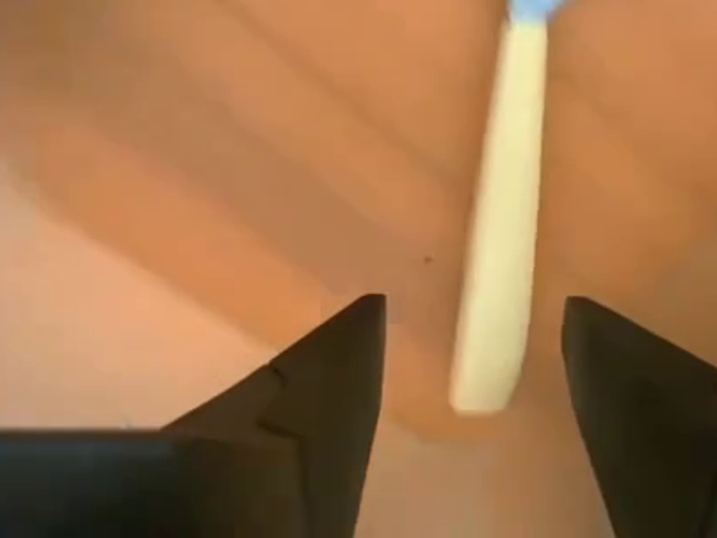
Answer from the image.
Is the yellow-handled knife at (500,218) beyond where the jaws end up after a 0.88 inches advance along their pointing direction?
yes
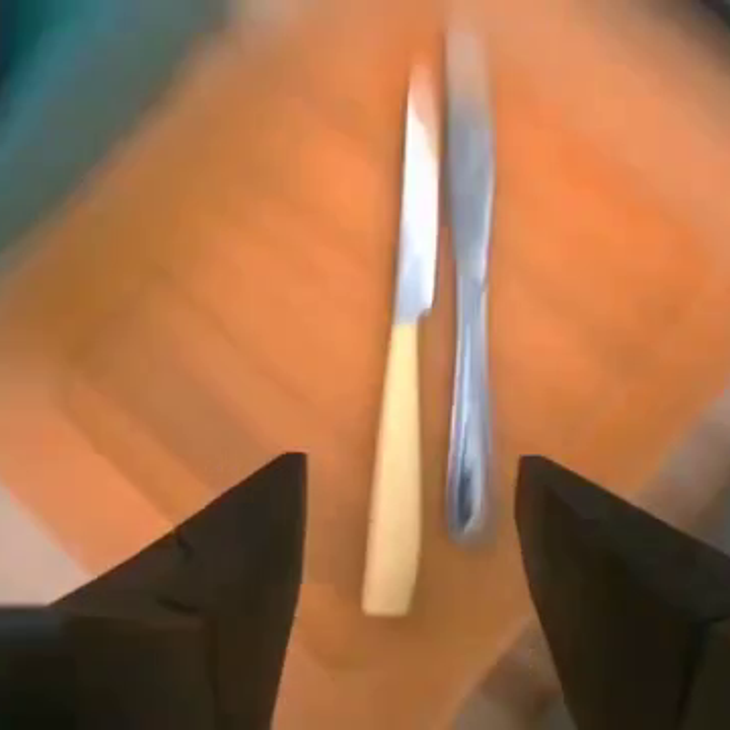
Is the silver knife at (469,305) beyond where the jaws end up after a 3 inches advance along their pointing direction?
yes
